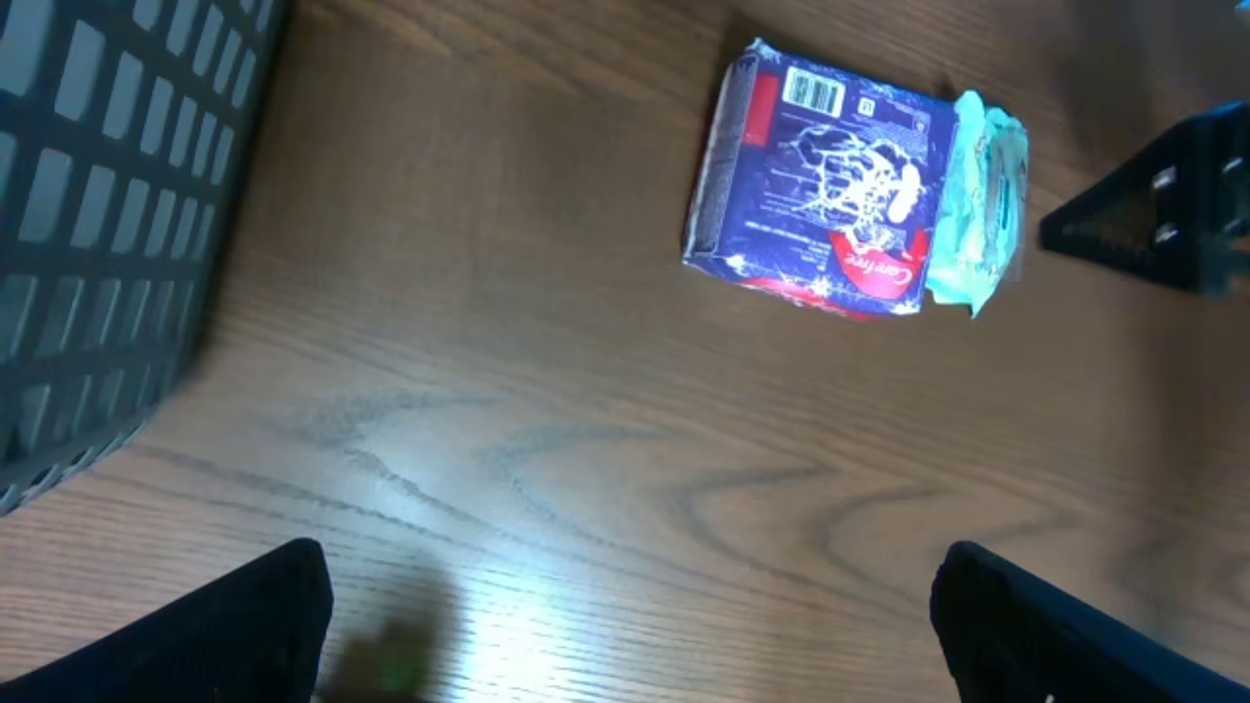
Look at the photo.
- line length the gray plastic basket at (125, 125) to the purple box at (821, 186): 29.2 cm
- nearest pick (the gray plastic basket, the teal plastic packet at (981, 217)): the gray plastic basket
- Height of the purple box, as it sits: 6.1 cm
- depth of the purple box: 33.1 cm
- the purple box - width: 12.8 cm
